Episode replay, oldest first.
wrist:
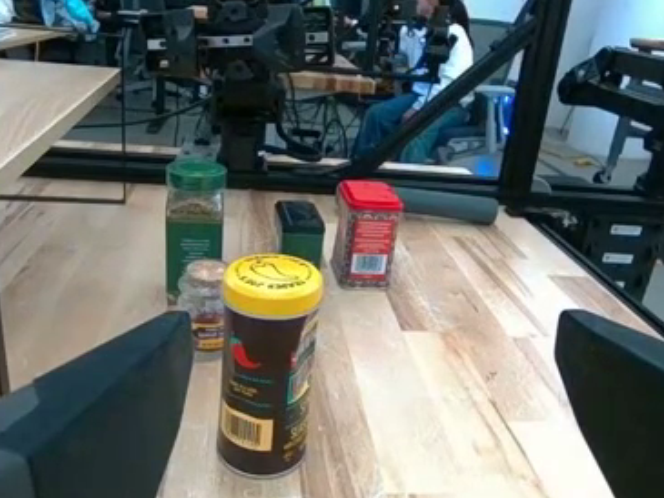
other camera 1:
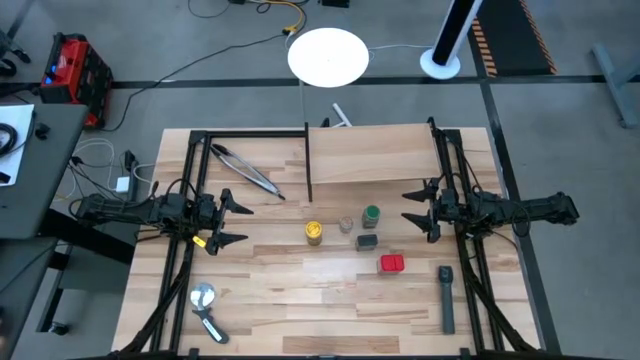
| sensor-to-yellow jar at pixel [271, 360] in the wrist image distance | 11.2 in |
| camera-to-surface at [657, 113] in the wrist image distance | 29.8 in |
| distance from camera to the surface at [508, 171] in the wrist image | 30.9 in |
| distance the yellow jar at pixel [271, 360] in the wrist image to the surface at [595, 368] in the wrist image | 8.1 in |
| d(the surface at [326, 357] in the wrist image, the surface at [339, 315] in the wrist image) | 2.5 in |
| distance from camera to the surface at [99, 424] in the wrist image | 2.8 in |
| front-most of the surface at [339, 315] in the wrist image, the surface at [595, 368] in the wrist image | the surface at [595, 368] in the wrist image |
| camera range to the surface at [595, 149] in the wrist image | 151.4 in |
